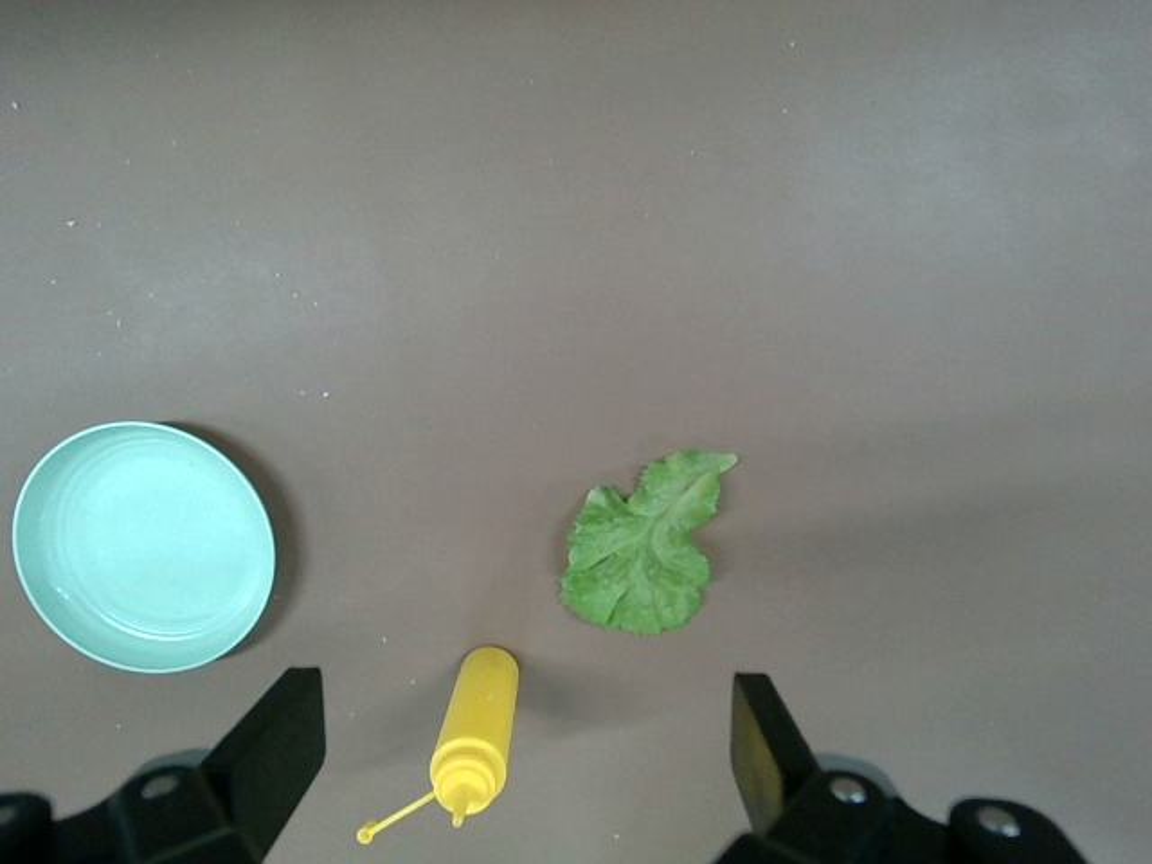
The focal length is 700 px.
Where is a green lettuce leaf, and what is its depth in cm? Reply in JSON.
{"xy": [643, 546], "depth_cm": 53.9}
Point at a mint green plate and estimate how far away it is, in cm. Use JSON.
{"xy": [146, 546], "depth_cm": 54.7}
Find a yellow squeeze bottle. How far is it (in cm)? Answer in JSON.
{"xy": [477, 729], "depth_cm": 44.4}
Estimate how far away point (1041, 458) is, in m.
0.541
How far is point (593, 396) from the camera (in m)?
0.534
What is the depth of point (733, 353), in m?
0.529
